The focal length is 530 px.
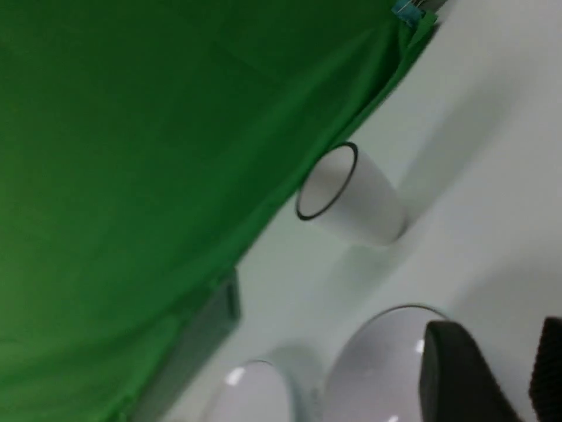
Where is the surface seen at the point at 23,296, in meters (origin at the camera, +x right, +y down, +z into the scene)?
(-0.349, 0.117, 0.740)

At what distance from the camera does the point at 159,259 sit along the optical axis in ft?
2.395

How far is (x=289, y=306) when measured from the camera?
549mm

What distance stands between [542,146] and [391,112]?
25.5 centimetres

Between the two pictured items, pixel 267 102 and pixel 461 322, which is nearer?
pixel 461 322

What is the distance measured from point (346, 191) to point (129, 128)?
34.5 cm

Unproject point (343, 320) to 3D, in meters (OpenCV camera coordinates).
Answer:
(0.054, 0.095, 0.457)

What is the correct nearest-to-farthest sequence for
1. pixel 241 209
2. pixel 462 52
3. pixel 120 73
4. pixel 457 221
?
pixel 457 221, pixel 462 52, pixel 120 73, pixel 241 209

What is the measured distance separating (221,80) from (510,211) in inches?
15.14

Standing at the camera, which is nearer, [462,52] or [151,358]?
[462,52]

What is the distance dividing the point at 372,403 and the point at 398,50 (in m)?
0.424

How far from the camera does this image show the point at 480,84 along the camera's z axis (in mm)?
495

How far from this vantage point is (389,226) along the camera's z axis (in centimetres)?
44.4

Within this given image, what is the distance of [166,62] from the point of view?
2.036 ft

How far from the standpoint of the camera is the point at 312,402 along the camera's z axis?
42.7 cm

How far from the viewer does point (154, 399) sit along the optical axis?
0.712 meters

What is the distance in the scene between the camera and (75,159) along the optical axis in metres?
0.663

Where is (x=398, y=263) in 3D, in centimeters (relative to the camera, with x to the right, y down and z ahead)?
(9.8, 4.4, 43.6)

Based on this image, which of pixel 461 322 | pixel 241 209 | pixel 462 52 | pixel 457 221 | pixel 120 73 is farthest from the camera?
pixel 241 209

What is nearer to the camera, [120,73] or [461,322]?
[461,322]

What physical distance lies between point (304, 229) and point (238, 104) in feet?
0.565

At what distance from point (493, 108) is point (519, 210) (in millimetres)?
132

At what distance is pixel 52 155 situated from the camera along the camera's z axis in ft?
2.160
